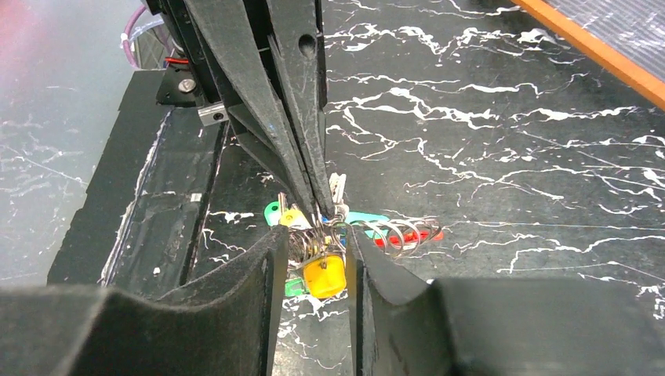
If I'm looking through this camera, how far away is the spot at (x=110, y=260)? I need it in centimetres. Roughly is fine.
30 cm

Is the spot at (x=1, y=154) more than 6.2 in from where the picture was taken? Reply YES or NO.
YES

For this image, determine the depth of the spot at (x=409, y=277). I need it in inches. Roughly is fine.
3 in

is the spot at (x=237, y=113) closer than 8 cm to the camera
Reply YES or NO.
NO

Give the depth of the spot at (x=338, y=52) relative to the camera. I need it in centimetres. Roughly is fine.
41 cm

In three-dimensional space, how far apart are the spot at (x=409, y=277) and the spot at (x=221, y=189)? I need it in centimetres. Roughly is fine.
27 cm

